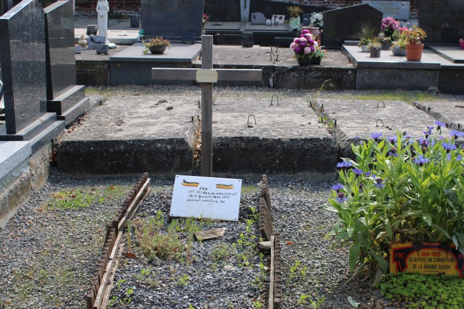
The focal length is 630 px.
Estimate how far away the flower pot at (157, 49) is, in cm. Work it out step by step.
Edges: (148, 47), (167, 47)
Actual span ~ 29.9 cm
Apparent span = 167 - 148 = 19 px
Distance = focal length * actual span / apparent span = 630 * 29.9 / 19 = 991.4 cm
